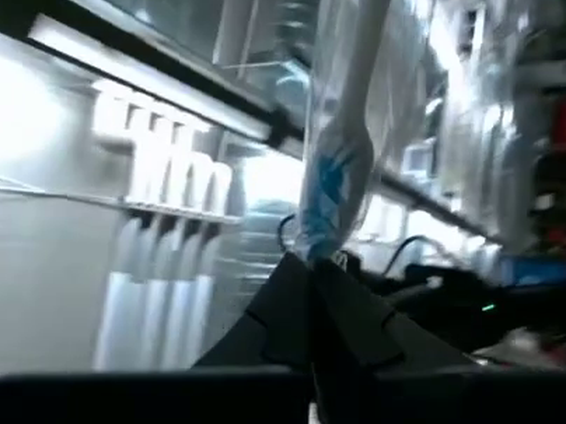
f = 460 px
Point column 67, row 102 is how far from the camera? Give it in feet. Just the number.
6.5
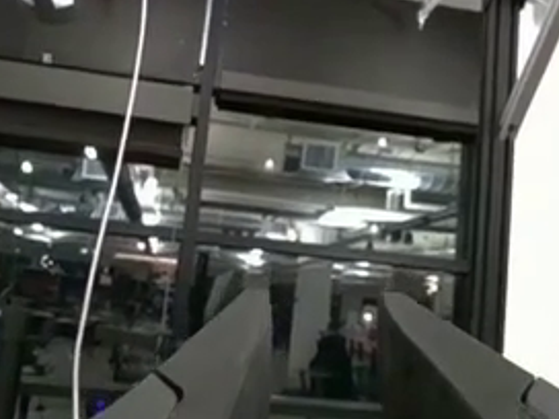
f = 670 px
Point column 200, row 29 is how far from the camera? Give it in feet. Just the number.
11.4
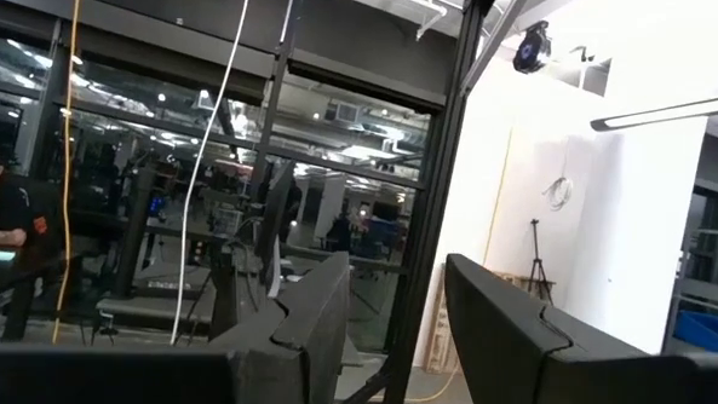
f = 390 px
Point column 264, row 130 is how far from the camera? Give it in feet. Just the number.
11.3
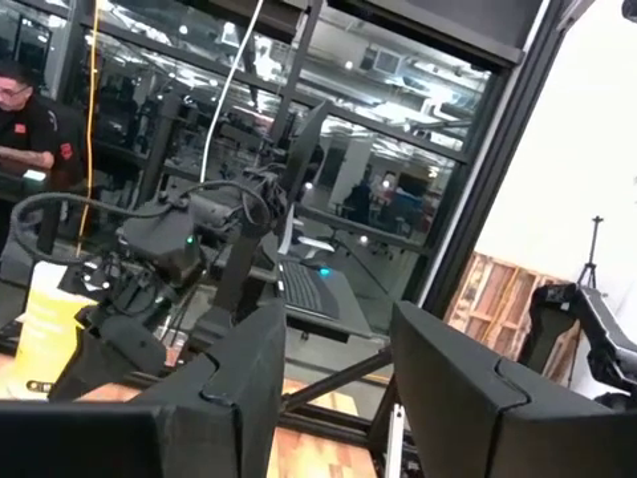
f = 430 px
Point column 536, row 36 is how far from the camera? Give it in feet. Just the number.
2.3
